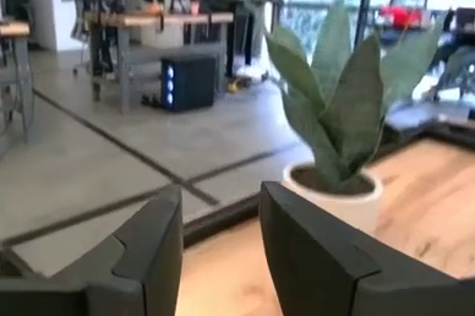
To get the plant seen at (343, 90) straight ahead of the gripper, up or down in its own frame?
down
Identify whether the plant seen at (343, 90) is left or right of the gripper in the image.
right
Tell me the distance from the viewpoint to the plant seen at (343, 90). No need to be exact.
32 centimeters
